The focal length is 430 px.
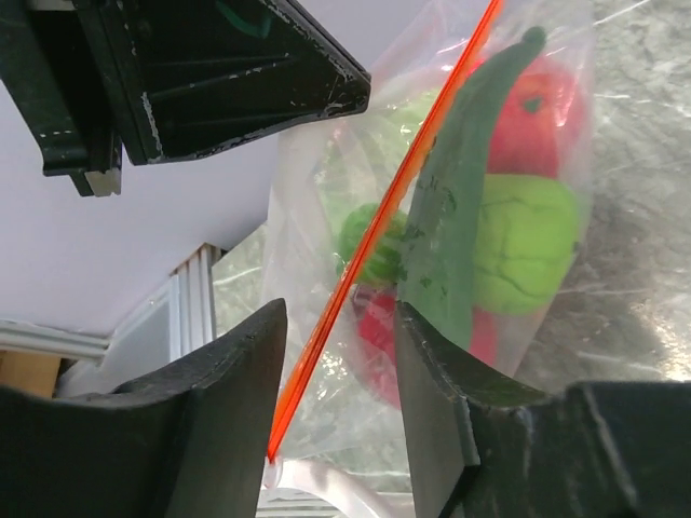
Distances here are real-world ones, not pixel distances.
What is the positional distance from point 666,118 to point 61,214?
623 millimetres

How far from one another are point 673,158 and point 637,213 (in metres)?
0.044

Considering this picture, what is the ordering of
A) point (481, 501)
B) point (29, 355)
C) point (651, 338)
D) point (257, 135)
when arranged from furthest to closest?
point (29, 355)
point (651, 338)
point (257, 135)
point (481, 501)

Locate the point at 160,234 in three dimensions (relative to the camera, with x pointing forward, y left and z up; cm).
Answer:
(58.8, 26.9, 3.1)

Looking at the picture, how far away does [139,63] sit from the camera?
0.111 meters

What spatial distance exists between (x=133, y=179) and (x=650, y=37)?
0.531 metres

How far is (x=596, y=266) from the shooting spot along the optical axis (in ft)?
0.956

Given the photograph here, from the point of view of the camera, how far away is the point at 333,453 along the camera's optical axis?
37.4 centimetres

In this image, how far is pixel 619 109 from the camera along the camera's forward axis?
0.318m

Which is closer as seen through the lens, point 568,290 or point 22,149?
point 568,290

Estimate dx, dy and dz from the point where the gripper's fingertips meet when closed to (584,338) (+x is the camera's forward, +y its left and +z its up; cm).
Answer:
(13.2, -16.0, -3.6)

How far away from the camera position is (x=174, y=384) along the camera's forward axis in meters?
0.075

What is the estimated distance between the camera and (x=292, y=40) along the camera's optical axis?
0.132m

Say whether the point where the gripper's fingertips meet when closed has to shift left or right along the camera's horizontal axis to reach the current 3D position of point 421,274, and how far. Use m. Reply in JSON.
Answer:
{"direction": "right", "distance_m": 0.033}

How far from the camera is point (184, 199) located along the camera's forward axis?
548 mm

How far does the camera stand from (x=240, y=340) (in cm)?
10.2

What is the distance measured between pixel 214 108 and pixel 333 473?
5.91 inches

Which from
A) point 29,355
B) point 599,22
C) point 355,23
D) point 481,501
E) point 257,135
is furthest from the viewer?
point 29,355

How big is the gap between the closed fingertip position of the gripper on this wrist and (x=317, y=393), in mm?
282

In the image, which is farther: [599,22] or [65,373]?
[65,373]

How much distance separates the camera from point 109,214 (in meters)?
0.537

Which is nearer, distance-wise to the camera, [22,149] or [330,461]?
[330,461]

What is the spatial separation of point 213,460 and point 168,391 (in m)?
0.015

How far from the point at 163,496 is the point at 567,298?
0.295m

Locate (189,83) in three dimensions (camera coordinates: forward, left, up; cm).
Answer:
(12.5, 4.9, 5.1)

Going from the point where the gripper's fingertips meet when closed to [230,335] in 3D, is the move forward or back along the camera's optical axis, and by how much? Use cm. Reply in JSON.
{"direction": "back", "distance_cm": 4.3}

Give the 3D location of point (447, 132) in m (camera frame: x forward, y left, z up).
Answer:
(0.166, -0.037, 0.049)
